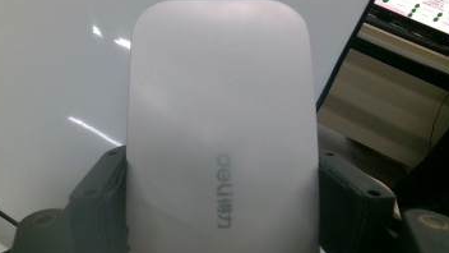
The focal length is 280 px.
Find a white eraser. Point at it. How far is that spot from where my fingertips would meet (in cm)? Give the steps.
Where the fingertips would meet: pixel (214, 162), depth ≈ 11.2 cm
White eraser: pixel (218, 152), depth ≈ 8.4 cm
Ahead = object depth − fingertip depth = 8.4 − 11.2 = -2.8 cm
Right of the fingertips ≈ -0.1 cm
Down from the fingertips ≈ -0.5 cm
Straight-line distance = √(ahead² + right² + down²) = √((-2.8)² + (-0.1)² + (-0.5)²) = 2.8 cm
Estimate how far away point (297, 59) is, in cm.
8.9
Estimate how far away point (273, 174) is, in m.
0.084
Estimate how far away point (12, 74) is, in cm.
18.8
